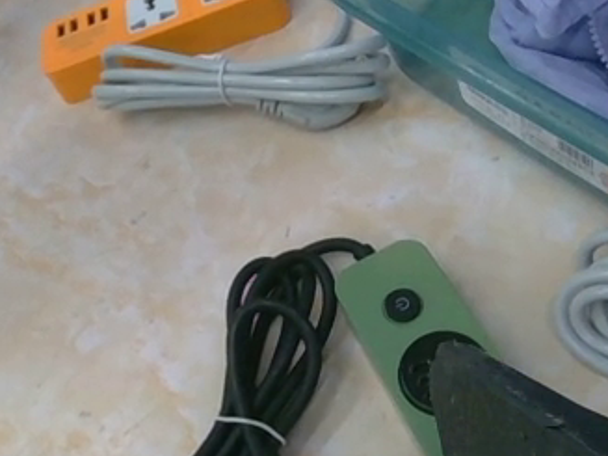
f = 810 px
pixel <411, 4>/pixel <343, 393> farther from lens ... pixel <411, 4>
distance from camera to pixel <240, 80> ... 0.441 m
more distant of pixel <432, 330> / pixel <69, 313> ... pixel <69, 313>
pixel <357, 375> range from camera ... 0.372 m
pixel <198, 79> distance to camera ... 0.449 m
